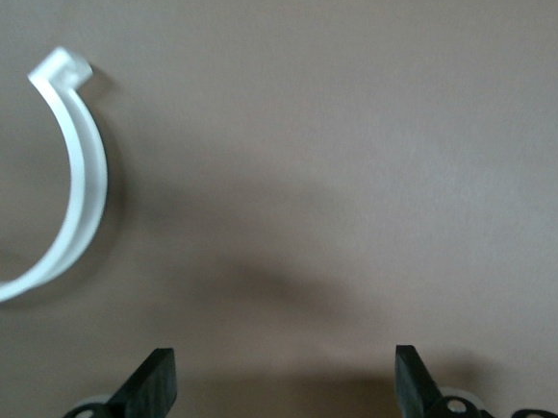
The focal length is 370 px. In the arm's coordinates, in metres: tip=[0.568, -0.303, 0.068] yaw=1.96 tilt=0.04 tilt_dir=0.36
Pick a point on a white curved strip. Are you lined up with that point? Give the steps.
White curved strip: pixel (80, 185)
Spot straight below the gripper: (294, 296)
Offset right in the picture ≈ -0.120 m
Offset up in the picture ≈ 0.074 m
Picture right, in the arm's axes = (cos(yaw), sin(yaw)) = (cos(1.96), sin(1.96)) = (-0.379, 0.925)
Picture up, in the arm's axes = (-sin(yaw), cos(yaw)) = (-0.925, -0.379)
Move = offset right * picture right + offset up * picture up = -0.120 * (-0.379, 0.925) + 0.074 * (-0.925, -0.379) = (-0.023, -0.139) m
New position = tip + move = (0.568, -0.303) + (-0.023, -0.139) = (0.545, -0.442) m
Length of the move = sqrt((-0.023)^2 + (-0.139)^2) = 0.141 m
Lined up (within 0.02 m)? 0.141 >= 0.02, so no
